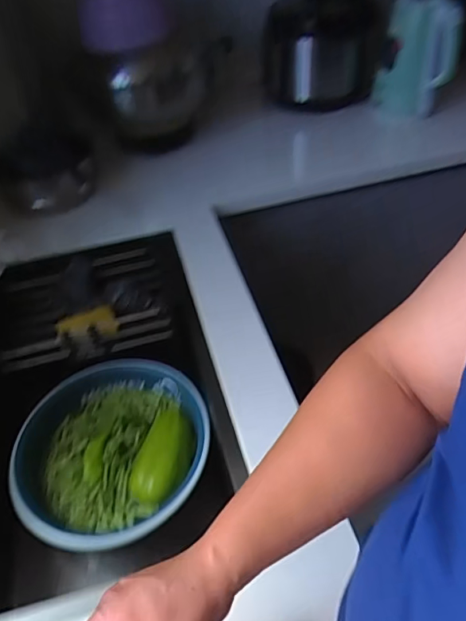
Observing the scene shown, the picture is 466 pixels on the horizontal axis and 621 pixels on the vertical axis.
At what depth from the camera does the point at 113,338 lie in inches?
33.10

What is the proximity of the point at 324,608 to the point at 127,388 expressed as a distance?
0.515 m

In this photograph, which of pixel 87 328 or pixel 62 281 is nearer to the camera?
pixel 87 328

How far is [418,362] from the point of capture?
318 millimetres

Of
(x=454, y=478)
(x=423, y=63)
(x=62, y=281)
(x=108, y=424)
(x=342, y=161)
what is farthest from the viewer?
(x=342, y=161)

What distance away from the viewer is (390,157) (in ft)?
4.520

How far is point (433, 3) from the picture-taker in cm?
107.8

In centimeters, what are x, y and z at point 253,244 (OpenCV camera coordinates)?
(5.0, -16.7, 116.5)

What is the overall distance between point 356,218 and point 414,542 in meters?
1.005

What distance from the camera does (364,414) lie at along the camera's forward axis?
348 millimetres

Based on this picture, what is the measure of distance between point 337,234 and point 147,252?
50.0 centimetres

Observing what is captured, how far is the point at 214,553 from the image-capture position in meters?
0.335

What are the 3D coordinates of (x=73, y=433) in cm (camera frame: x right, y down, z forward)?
(-28.2, 21.7, 80.6)

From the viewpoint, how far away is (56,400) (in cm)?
81.6

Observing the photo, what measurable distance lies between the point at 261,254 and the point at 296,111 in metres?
0.472

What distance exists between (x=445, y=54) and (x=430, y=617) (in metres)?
1.267

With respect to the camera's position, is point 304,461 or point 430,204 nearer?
point 304,461

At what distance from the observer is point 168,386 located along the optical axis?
83.1cm

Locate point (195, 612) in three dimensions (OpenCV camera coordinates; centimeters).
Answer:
(-2.6, 20.8, 31.7)

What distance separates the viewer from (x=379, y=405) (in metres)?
0.348

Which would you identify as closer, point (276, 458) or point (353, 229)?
point (276, 458)

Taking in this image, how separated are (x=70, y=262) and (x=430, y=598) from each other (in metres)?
0.868

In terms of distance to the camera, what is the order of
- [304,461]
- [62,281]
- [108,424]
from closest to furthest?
1. [304,461]
2. [108,424]
3. [62,281]
